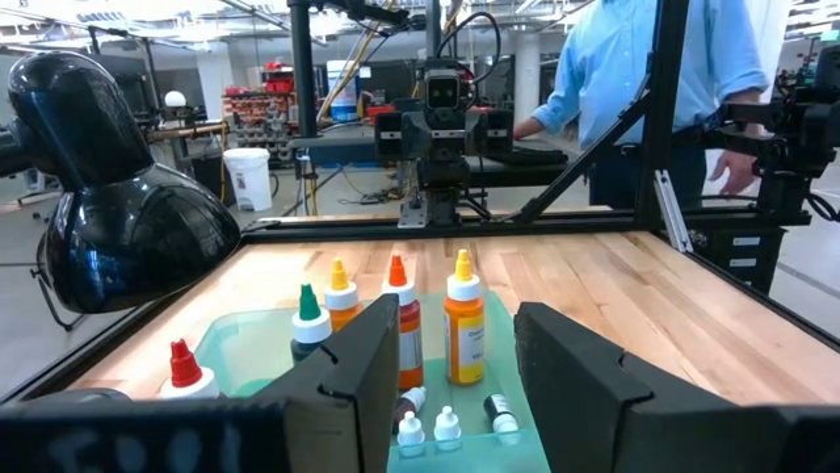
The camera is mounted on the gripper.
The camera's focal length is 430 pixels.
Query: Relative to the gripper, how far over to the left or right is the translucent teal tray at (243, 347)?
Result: left: 17.0 cm
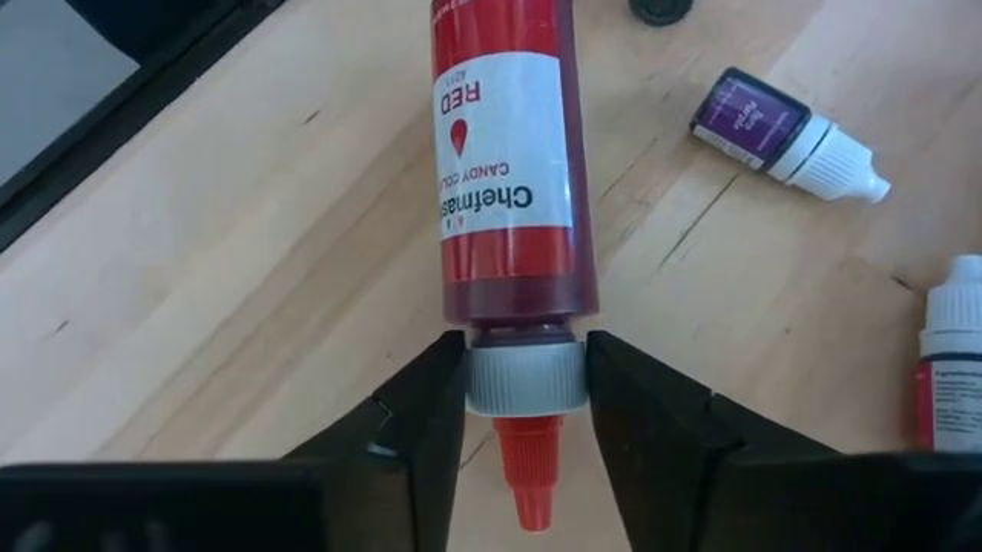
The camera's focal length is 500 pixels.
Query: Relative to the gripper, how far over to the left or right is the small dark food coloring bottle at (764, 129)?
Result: right: 5.7 cm
